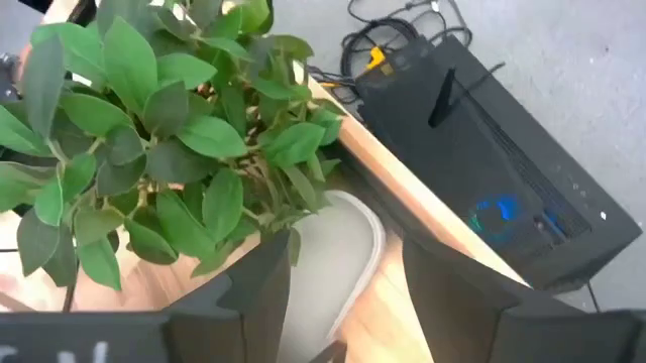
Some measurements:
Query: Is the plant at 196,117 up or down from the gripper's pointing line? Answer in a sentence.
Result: To aim directly at the plant at 196,117, the end effector must shift, in its own frame, up.
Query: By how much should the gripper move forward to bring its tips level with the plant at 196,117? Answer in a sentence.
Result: The approach depth from the fingertips to the plant at 196,117 is about 8.3cm.
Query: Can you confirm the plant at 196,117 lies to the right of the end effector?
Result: No.
